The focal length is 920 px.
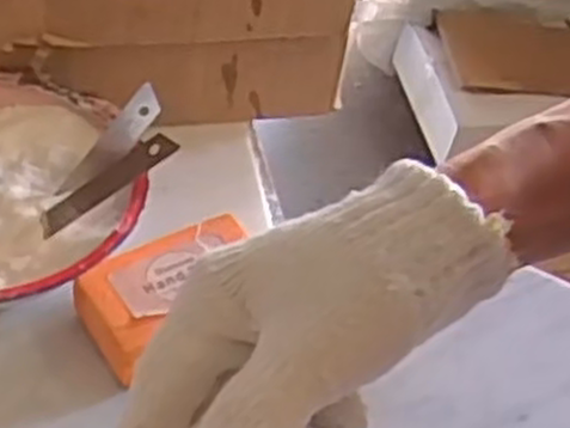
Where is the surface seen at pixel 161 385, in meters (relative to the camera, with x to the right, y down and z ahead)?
(-0.039, 0.055, 0.294)

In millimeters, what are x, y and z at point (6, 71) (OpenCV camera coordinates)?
(-159, -81, 530)

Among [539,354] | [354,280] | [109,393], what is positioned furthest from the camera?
[109,393]

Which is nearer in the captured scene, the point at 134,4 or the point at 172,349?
the point at 172,349

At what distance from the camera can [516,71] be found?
1594 millimetres

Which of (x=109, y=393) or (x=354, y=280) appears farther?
(x=109, y=393)

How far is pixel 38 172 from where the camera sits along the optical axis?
1.620ft

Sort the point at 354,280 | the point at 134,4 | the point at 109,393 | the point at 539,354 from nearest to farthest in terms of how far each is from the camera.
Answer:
the point at 354,280
the point at 539,354
the point at 109,393
the point at 134,4

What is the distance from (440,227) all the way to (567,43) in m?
1.492

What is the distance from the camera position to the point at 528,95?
1.590 m

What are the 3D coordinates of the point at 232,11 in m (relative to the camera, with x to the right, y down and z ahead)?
(-0.030, -0.116, 0.536)

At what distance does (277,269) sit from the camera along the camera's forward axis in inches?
11.21

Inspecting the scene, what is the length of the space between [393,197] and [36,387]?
0.767 ft

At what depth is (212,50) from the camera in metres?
0.553

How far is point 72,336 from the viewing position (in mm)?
466

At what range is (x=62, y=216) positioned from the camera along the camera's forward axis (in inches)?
18.54

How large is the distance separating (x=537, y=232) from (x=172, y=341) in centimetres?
12.8

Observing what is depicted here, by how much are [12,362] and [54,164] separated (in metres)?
0.112

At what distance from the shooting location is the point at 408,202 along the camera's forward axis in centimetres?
28.6

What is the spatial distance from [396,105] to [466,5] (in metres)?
0.256

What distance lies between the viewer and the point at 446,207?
0.284m

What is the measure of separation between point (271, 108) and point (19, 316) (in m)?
0.222

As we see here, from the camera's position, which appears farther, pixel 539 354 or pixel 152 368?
pixel 539 354
